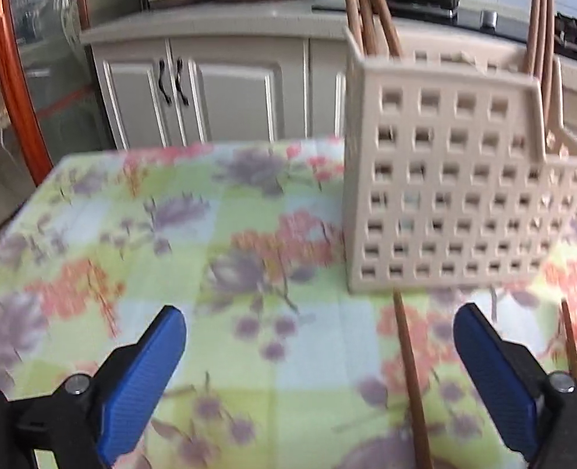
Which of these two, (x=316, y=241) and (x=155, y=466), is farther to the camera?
(x=316, y=241)

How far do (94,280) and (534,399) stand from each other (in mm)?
273

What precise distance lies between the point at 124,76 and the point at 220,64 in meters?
0.382

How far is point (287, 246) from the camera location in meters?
0.264

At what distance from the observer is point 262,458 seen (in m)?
0.153

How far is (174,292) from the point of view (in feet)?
0.774

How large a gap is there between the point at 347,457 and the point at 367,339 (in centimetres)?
7.3

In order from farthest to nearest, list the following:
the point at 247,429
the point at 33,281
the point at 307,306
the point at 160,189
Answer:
the point at 160,189, the point at 33,281, the point at 307,306, the point at 247,429

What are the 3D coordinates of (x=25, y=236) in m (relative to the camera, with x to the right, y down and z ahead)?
(-0.261, 0.007, 0.286)

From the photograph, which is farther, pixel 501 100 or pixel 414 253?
pixel 414 253

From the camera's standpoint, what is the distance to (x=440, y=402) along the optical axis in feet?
0.547

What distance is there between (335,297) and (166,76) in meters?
0.828

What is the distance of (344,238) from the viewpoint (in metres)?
0.247

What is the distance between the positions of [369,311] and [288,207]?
0.118 metres

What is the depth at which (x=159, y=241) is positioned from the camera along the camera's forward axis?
0.273m

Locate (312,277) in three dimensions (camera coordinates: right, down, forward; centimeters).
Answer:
(1.6, 2.9, 24.0)

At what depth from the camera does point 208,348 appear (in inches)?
7.99

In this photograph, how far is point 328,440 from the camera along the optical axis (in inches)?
6.24

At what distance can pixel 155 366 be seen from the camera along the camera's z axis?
9.6 centimetres

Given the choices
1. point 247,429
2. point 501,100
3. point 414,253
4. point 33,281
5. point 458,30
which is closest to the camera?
point 501,100

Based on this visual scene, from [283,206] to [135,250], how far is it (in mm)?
126

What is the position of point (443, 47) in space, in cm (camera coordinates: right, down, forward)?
(9.3, -11.4, 18.3)

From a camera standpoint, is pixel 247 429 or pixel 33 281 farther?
pixel 33 281
